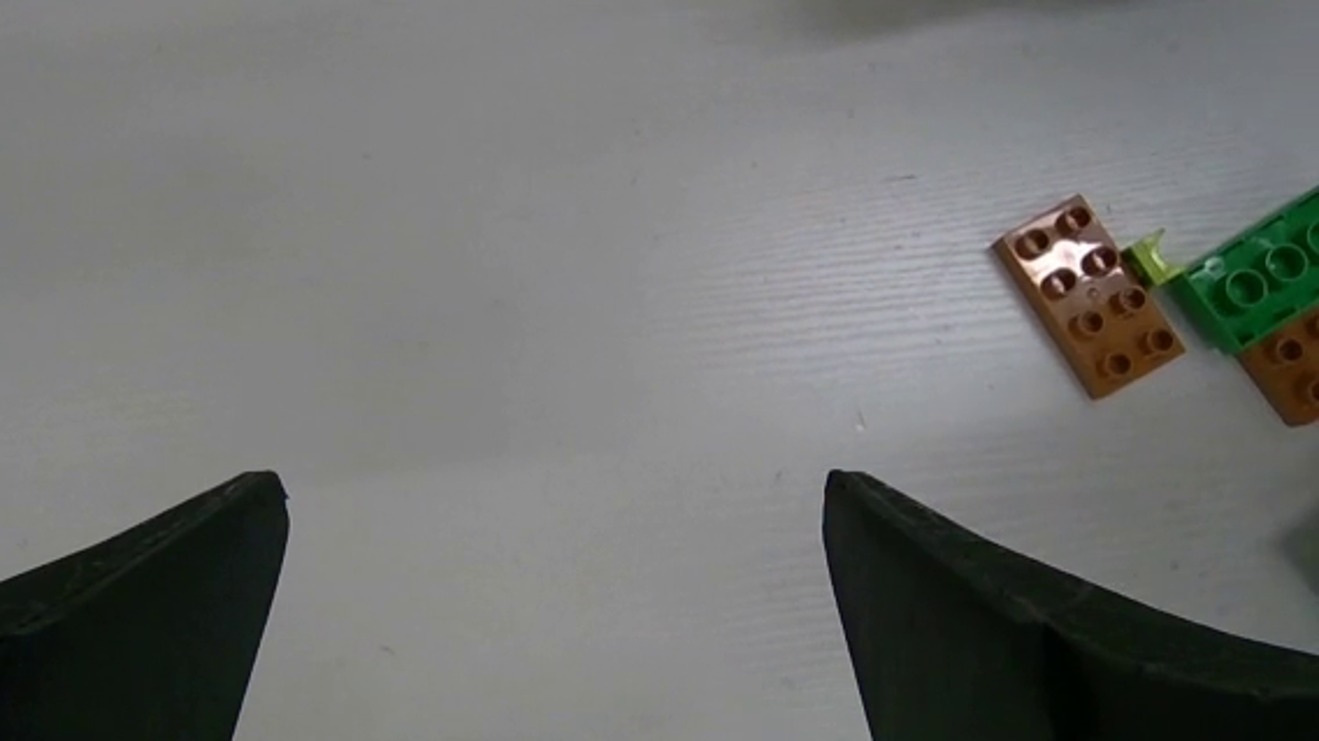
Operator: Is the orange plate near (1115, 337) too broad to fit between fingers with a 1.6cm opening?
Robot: Yes
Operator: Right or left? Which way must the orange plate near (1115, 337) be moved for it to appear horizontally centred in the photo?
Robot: Left
